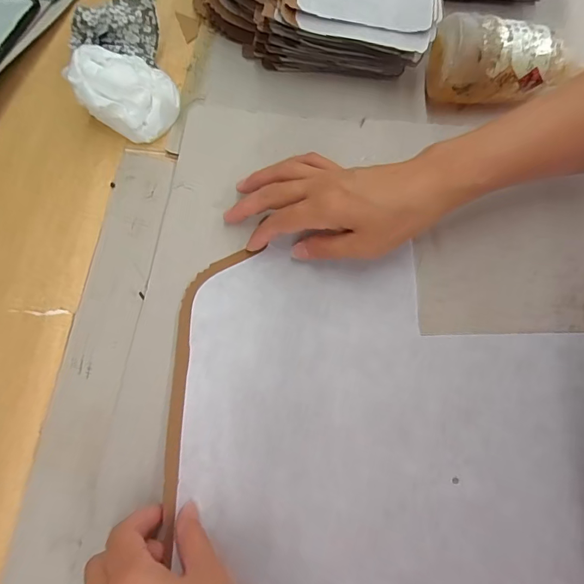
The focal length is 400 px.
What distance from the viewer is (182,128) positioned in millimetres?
378

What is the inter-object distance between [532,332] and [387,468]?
0.15 metres

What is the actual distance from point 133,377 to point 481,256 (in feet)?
0.98

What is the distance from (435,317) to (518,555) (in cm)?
16.6

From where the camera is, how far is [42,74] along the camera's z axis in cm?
40.5

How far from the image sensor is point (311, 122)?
37.5cm

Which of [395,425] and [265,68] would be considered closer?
[395,425]

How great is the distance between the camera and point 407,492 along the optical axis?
28.1 cm

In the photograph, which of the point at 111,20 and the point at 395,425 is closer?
the point at 395,425

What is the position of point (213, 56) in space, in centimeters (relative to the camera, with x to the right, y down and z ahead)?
(-7.8, -23.6, 40.5)

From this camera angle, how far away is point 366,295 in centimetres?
32.7

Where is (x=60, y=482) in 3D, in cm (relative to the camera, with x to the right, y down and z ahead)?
(-16.8, 13.9, 29.3)

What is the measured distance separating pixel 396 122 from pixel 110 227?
26.8 centimetres

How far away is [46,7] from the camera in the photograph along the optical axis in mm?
412

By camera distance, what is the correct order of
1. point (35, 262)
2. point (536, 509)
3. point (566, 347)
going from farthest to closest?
point (35, 262) → point (566, 347) → point (536, 509)

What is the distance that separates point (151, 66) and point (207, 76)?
52mm

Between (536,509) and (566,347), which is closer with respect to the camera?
(536,509)

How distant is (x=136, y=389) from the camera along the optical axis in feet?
1.04

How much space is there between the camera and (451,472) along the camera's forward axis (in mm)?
282

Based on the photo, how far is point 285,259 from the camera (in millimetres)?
336

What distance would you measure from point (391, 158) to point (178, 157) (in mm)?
194

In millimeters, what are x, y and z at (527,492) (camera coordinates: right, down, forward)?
(161, 137, 277)

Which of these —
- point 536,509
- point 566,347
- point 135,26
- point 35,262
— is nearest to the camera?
point 536,509
